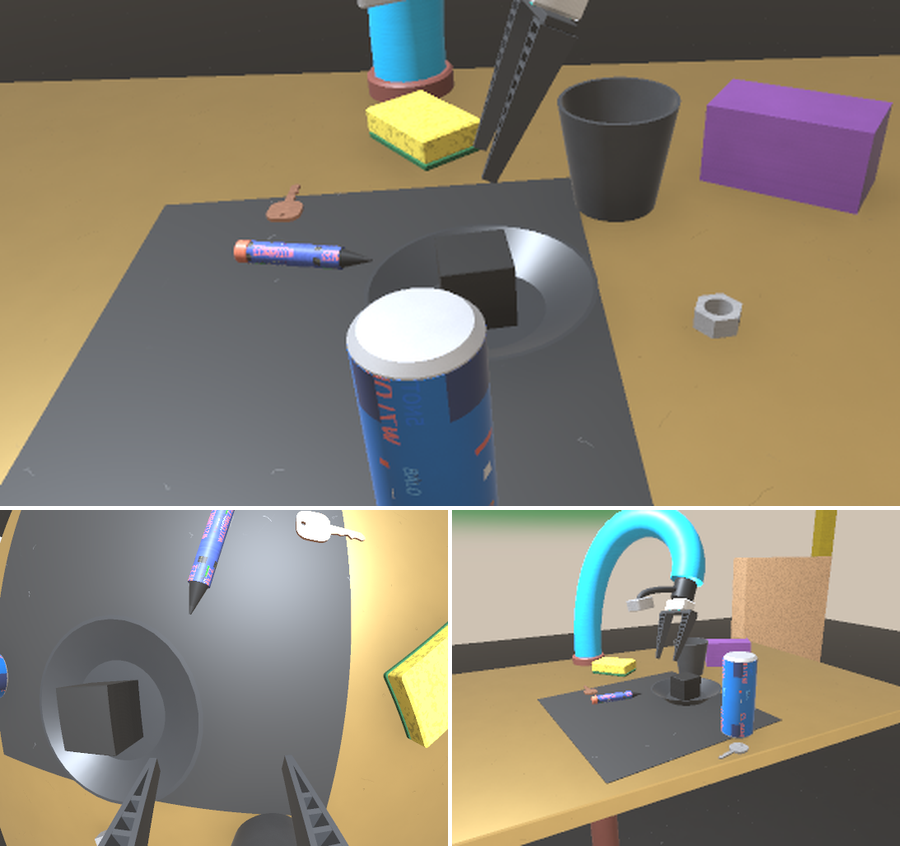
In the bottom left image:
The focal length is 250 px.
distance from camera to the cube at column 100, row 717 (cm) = 13.5
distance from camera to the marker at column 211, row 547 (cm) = 15.4
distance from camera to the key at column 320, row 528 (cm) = 15.6
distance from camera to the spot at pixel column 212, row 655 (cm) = 17.5
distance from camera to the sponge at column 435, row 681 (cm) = 13.1
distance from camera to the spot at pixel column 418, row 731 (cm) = 13.8
